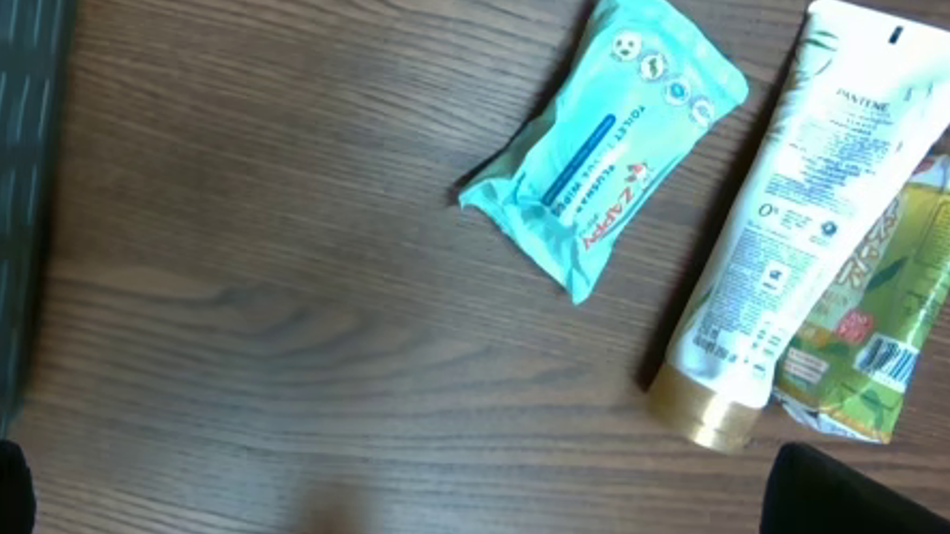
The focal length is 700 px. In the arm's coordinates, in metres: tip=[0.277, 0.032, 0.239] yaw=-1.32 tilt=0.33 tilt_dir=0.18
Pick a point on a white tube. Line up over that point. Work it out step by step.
White tube: pixel (886, 73)
Where the gripper would land: (372, 240)
Error right in the picture ≈ 0.229 m
Error up in the picture ≈ 0.081 m
Picture right, in the arm's axes = (cos(yaw), sin(yaw)) = (cos(-1.32), sin(-1.32)) = (0.248, -0.969)
Picture up, in the arm's axes = (-sin(yaw), cos(yaw)) = (0.969, 0.248)
Move = error right * picture right + error up * picture up = 0.229 * (0.248, -0.969) + 0.081 * (0.969, 0.248) = (0.135, -0.202) m
Target = tip + move = (0.277, 0.032) + (0.135, -0.202) = (0.412, -0.170) m
Length of the move = sqrt(0.135^2 + (-0.202)^2) = 0.243 m
Lined up to begin with (within 0.02 m)? 0.243 >= 0.02, so no
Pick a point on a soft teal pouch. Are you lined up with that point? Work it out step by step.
Soft teal pouch: pixel (652, 86)
Where the gripper would land: (372, 240)
Error right in the picture ≈ 0.122 m
Error up in the picture ≈ 0.073 m
Picture right, in the arm's axes = (cos(yaw), sin(yaw)) = (cos(-1.32), sin(-1.32)) = (0.248, -0.969)
Picture up, in the arm's axes = (-sin(yaw), cos(yaw)) = (0.969, 0.248)
Move = error right * picture right + error up * picture up = 0.122 * (0.248, -0.969) + 0.073 * (0.969, 0.248) = (0.101, -0.100) m
Target = tip + move = (0.277, 0.032) + (0.101, -0.100) = (0.378, -0.068) m
Length of the move = sqrt(0.101^2 + (-0.100)^2) = 0.142 m
Lined up (within 0.02 m)? 0.142 >= 0.02, so no
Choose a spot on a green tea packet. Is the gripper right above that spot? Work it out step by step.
Green tea packet: pixel (848, 361)
Where the gripper would land: (372, 240)
Error right in the picture ≈ 0.209 m
Error up in the picture ≈ -0.046 m
Picture right, in the arm's axes = (cos(yaw), sin(yaw)) = (cos(-1.32), sin(-1.32)) = (0.248, -0.969)
Picture up, in the arm's axes = (-sin(yaw), cos(yaw)) = (0.969, 0.248)
Move = error right * picture right + error up * picture up = 0.209 * (0.248, -0.969) + (-0.046) * (0.969, 0.248) = (0.007, -0.214) m
Target = tip + move = (0.277, 0.032) + (0.007, -0.214) = (0.284, -0.182) m
Length of the move = sqrt(0.007^2 + (-0.214)^2) = 0.214 m
Lined up (within 0.02 m)? 0.214 >= 0.02, so no
